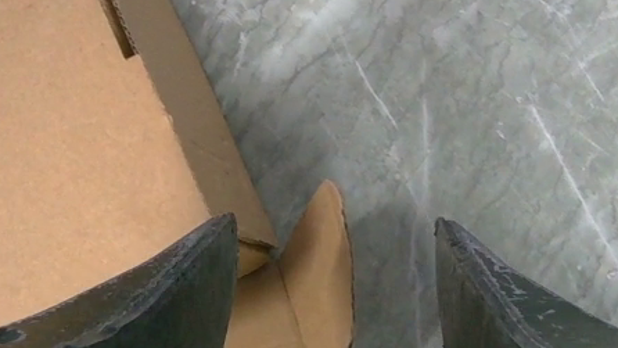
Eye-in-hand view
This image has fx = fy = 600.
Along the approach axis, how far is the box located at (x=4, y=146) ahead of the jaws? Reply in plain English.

3.4 centimetres more.

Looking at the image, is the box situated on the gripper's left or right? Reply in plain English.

That's left.

